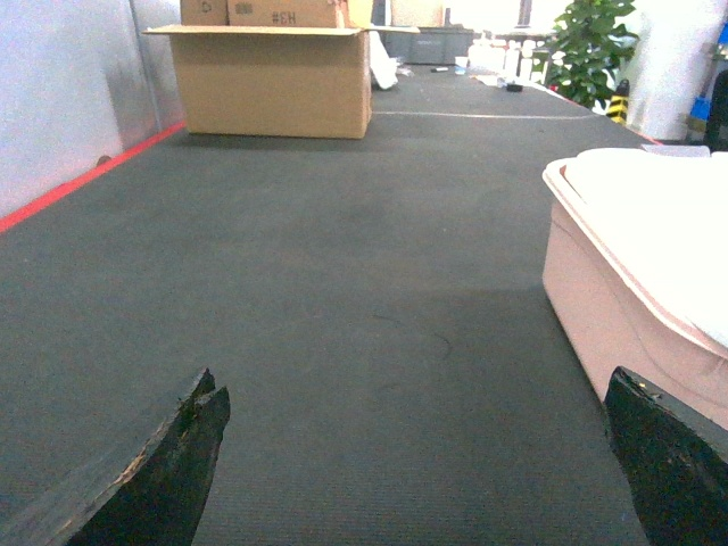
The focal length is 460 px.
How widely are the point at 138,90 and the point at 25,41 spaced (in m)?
0.333

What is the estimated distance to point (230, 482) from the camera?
0.326 meters

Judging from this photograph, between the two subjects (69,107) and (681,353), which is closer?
(681,353)

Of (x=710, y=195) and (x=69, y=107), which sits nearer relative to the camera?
(x=710, y=195)

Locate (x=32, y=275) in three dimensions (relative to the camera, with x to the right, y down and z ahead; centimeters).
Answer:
(-41.8, -1.0, 56.6)

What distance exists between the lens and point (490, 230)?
0.700 meters

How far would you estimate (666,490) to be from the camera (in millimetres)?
82

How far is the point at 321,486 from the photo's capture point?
324 mm

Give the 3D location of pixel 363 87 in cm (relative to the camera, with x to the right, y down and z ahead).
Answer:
(-2.1, -47.5, 110.6)

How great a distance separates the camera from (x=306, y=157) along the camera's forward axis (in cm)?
102.4

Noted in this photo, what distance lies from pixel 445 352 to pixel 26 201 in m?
0.784

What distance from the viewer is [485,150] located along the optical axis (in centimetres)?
109.9

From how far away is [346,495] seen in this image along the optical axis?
319 mm

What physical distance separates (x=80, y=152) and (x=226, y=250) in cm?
53.5

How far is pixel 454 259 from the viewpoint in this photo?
0.614 meters

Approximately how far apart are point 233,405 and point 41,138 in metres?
0.746

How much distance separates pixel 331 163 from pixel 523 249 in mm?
497

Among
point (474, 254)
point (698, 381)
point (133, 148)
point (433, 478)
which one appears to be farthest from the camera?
point (133, 148)

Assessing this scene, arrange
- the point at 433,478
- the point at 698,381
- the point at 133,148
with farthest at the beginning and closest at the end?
the point at 133,148, the point at 433,478, the point at 698,381

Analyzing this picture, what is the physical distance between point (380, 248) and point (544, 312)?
238mm

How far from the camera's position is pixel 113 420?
37.1cm

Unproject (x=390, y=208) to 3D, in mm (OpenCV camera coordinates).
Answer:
(31, -125, 768)

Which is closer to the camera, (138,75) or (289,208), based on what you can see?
(289,208)
